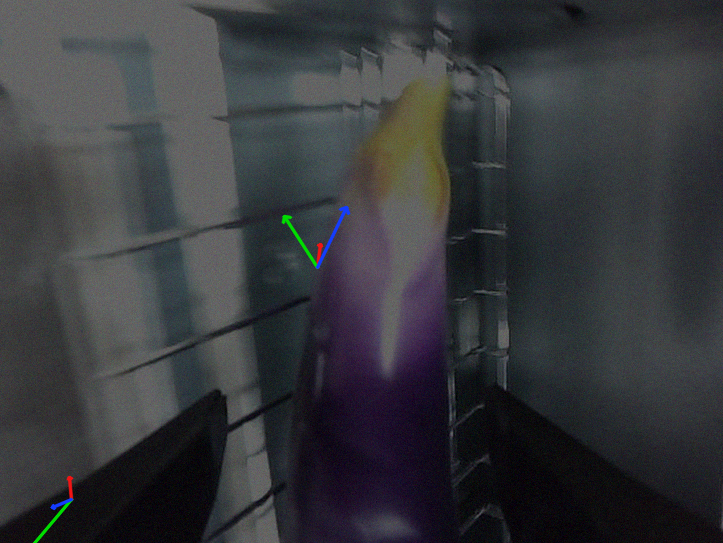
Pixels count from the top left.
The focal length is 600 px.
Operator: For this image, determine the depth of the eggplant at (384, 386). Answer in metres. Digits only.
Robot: 0.098
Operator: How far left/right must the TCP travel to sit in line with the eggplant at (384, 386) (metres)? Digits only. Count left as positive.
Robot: -0.004
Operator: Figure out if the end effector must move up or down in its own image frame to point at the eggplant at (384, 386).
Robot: up
